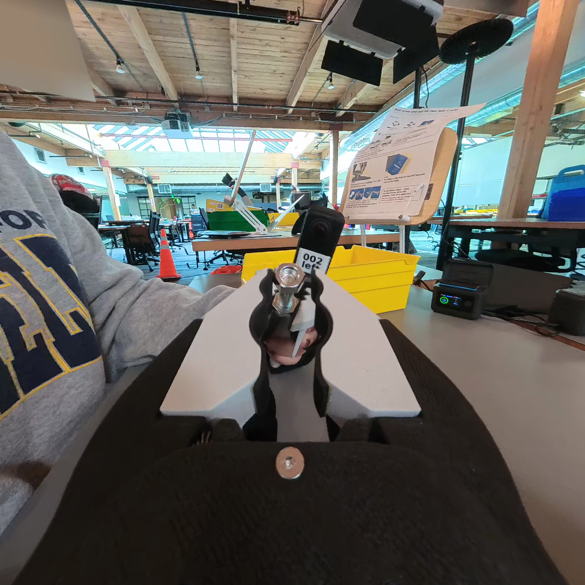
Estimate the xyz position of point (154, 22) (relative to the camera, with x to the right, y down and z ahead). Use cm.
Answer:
(-183.7, -359.5, 326.3)

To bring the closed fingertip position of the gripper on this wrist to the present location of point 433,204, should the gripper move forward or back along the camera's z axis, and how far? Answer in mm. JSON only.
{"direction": "forward", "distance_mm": 452}

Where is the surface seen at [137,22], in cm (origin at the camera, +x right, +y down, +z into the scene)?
(-195.0, -340.5, 309.4)

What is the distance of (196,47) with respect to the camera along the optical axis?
3747 mm

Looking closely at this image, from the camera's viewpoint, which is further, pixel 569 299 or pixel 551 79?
pixel 551 79

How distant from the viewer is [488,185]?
390.8 cm

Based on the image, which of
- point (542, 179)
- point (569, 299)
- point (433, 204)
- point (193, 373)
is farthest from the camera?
point (542, 179)

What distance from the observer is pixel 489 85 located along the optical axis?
142.74 inches

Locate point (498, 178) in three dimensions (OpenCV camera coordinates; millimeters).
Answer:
(3156, -1752, 3769)

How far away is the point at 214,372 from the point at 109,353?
0.32 metres

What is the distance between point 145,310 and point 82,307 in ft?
0.24

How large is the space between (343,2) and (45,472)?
103.7 cm

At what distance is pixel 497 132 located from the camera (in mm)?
4423

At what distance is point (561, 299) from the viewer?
0.37 m

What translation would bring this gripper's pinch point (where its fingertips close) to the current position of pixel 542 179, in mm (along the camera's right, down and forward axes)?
(4069, -1834, 3841)

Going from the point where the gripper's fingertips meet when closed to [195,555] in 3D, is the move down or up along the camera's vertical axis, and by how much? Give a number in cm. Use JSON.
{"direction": "down", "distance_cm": 5.5}

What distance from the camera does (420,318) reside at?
43.5 centimetres

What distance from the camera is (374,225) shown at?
2907 millimetres

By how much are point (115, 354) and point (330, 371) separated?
339 mm

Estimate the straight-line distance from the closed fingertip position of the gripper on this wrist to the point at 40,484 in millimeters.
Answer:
248

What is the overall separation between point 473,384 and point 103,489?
1.058 ft

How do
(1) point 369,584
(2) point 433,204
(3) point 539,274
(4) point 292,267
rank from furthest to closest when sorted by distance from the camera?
(2) point 433,204, (3) point 539,274, (4) point 292,267, (1) point 369,584

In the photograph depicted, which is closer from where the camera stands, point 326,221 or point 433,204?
point 326,221

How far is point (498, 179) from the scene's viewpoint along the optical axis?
12.325 feet

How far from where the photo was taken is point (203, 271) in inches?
159.44

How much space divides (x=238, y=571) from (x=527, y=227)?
197.9cm

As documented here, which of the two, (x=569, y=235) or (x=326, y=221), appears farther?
(x=569, y=235)
